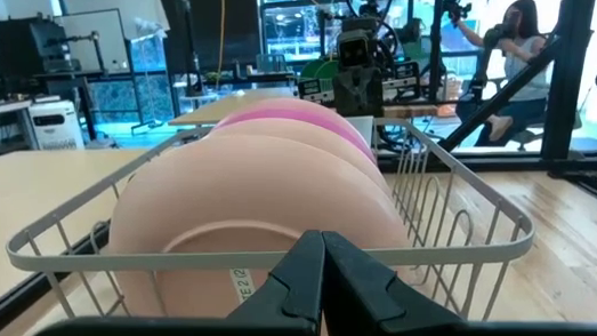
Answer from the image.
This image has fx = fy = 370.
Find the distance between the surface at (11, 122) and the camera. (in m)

3.194 metres

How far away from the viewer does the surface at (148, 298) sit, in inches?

8.3 inches

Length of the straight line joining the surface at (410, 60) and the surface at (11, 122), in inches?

148.7 inches

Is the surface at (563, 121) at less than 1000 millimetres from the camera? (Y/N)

Y

